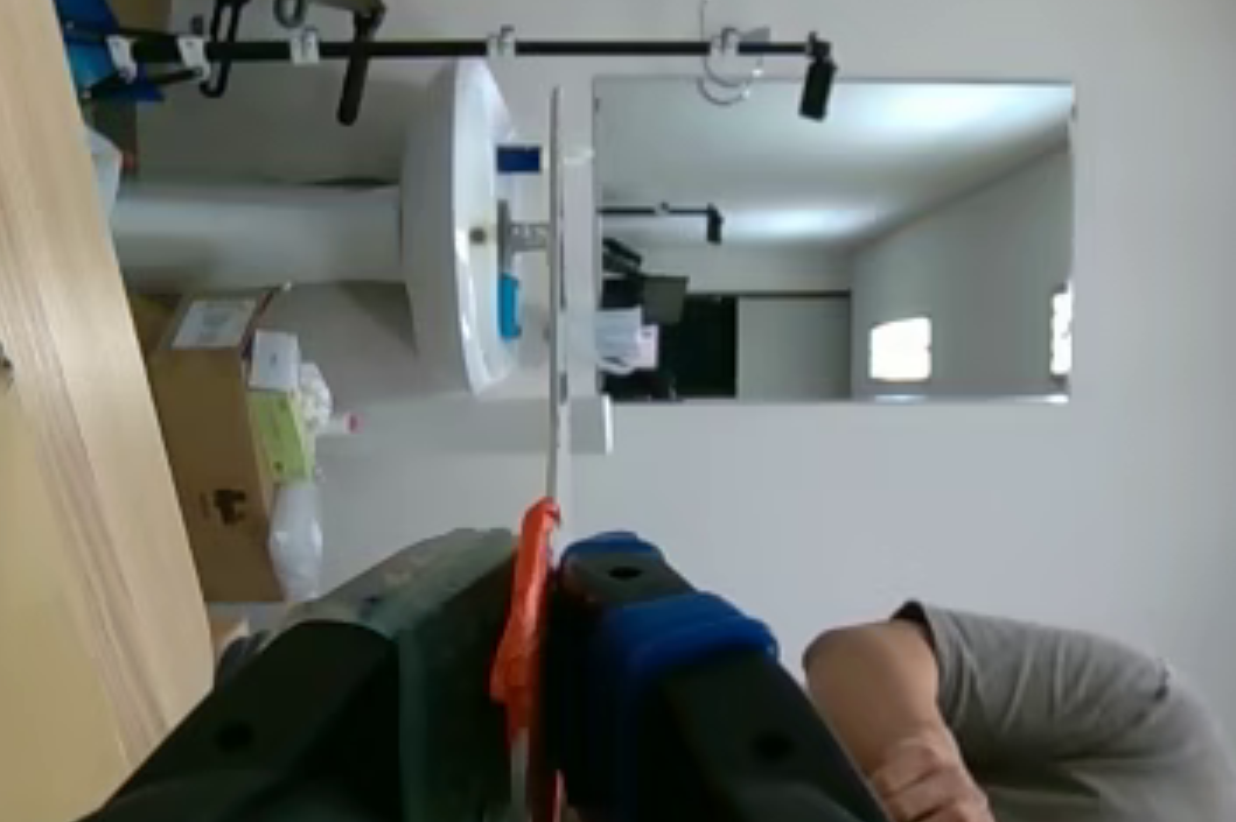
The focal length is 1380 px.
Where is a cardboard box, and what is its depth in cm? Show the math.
Location: (236, 438)
Edge pixels: (203, 298), (276, 601)
Size in the image = sqrt((276 - 203)^2 + (601 - 298)^2) = 312 px
True size: about 49.8 cm
Depth = focal length * true size / size in the image = 1380 * 49.8 / 312 = 220.3 cm
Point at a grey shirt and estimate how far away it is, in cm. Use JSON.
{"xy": [1115, 788], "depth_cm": 99.9}
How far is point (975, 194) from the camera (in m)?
2.60
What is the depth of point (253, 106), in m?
2.27
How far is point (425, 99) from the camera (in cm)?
212.6
